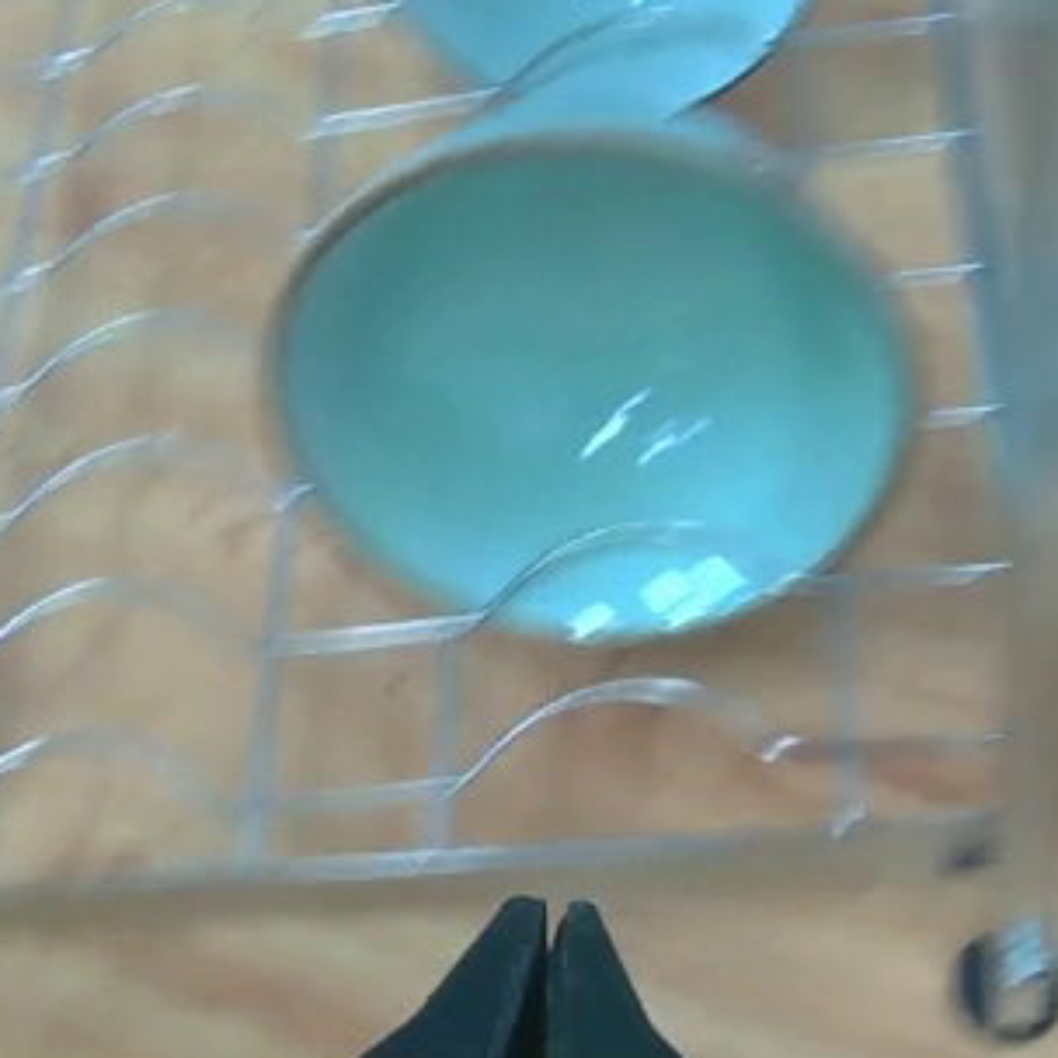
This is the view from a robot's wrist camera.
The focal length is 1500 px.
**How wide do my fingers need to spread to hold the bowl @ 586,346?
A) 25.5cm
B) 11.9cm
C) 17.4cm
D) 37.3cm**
B) 11.9cm

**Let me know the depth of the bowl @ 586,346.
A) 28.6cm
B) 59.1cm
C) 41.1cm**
A) 28.6cm

